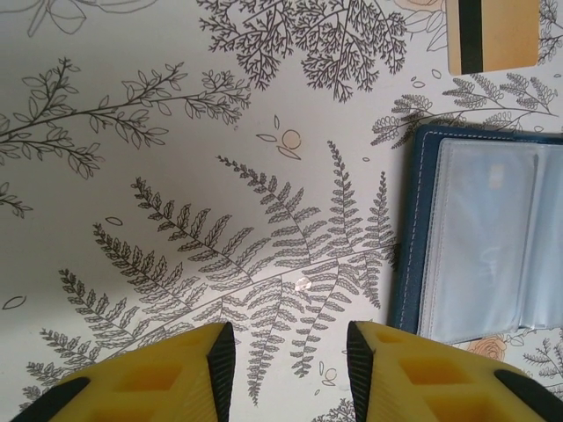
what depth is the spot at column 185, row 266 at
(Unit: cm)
12.3
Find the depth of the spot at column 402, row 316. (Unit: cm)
15.4
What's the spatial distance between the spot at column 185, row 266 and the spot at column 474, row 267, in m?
0.128
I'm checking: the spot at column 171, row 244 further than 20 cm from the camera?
no
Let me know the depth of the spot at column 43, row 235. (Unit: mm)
107
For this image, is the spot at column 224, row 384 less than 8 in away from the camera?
yes
